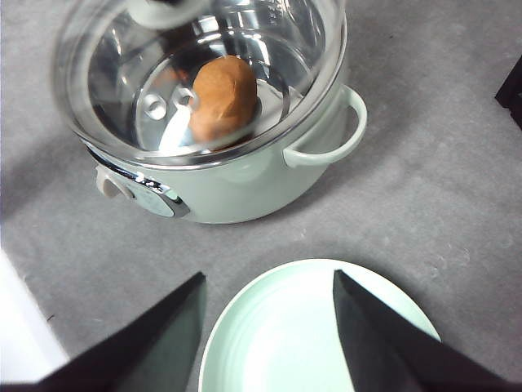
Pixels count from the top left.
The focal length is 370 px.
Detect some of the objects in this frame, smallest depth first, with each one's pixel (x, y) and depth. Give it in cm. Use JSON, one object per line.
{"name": "brown potato", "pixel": [225, 87], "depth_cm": 32.1}
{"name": "light green plate", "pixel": [279, 333], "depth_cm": 33.0}
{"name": "light green electric pot", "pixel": [125, 71], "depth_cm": 37.1}
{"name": "glass pot lid", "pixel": [153, 82], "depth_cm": 40.4}

